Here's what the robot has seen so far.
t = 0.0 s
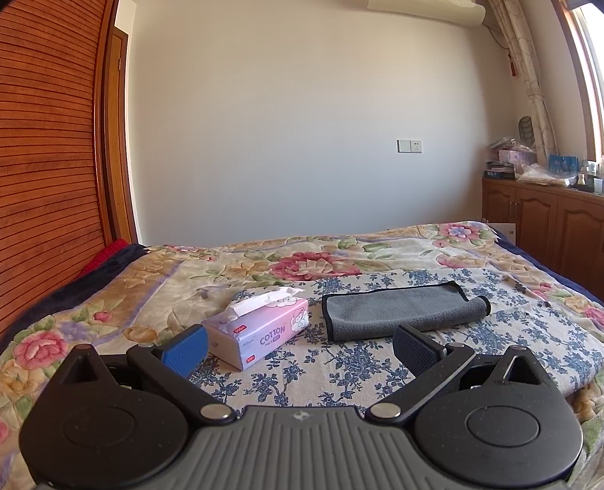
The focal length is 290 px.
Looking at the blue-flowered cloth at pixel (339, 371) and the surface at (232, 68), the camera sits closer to the blue-flowered cloth at pixel (339, 371).
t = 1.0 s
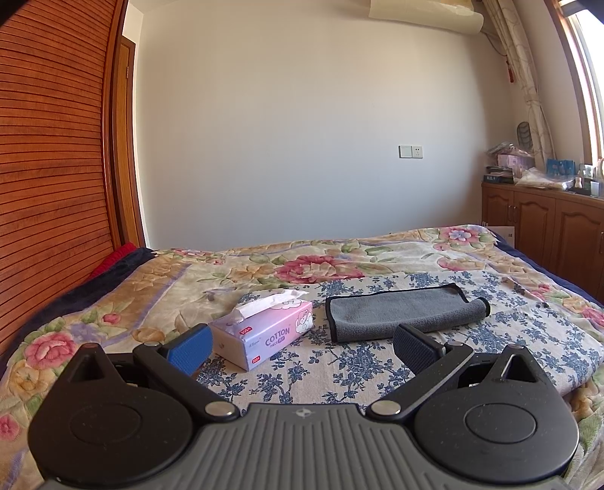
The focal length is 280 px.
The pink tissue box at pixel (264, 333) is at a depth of 359 millimeters.
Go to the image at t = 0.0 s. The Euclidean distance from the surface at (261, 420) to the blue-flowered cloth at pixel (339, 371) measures 300 millimeters.
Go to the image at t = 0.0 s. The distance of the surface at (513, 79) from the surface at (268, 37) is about 1712 millimeters.
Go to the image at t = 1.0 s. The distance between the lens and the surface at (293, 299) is 433 millimeters.
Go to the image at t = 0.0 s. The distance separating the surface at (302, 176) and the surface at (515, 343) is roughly 1465 millimeters.
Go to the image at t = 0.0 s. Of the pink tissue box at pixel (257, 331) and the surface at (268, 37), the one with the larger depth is the surface at (268, 37).
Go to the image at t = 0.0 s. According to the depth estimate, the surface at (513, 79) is 1378 millimeters from the camera.
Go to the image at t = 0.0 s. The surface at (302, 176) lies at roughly 1643 millimeters from the camera.
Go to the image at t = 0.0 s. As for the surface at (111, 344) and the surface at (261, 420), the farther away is the surface at (111, 344).
